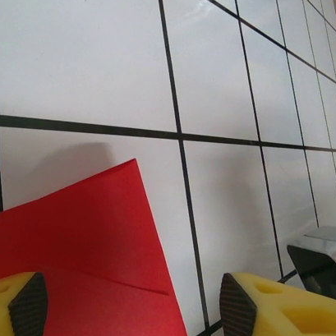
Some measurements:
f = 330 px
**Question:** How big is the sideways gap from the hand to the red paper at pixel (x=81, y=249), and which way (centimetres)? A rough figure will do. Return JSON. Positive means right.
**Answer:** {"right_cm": -2}

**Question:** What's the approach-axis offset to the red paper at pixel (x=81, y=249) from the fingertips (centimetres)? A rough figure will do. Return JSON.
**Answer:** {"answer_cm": 2}

